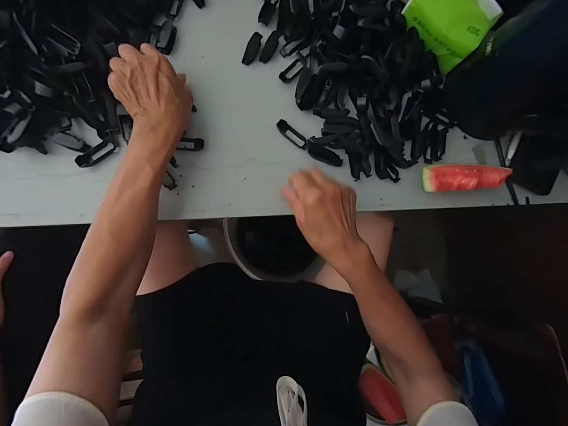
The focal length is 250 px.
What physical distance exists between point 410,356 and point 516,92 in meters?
0.420

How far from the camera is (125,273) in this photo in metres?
0.274

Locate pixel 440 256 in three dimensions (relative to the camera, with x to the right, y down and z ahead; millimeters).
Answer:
(569, 159, 910)

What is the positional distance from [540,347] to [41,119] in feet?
2.894

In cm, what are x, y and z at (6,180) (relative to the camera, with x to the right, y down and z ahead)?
(-39.7, -4.6, 35.7)

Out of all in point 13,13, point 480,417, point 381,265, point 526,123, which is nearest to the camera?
point 13,13

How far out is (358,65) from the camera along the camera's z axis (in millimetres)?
379

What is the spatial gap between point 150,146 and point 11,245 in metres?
0.313

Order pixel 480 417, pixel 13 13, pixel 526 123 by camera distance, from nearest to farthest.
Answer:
1. pixel 13 13
2. pixel 526 123
3. pixel 480 417

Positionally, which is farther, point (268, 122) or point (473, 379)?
point (473, 379)

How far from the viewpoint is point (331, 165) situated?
0.385m

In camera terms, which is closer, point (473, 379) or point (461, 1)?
point (461, 1)

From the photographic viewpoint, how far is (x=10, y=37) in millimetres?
298

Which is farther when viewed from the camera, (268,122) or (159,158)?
(268,122)

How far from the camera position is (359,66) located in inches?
14.93

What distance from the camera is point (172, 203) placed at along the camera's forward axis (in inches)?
13.89

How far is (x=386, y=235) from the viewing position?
465 millimetres

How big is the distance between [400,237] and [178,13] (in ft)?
3.019

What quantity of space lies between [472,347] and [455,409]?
0.545 m

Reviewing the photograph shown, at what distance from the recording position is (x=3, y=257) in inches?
15.01

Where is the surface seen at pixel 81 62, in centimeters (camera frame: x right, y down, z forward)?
(-24.6, -18.3, 30.3)

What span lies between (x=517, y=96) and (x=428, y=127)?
129mm

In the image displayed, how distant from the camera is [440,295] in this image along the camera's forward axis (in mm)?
963
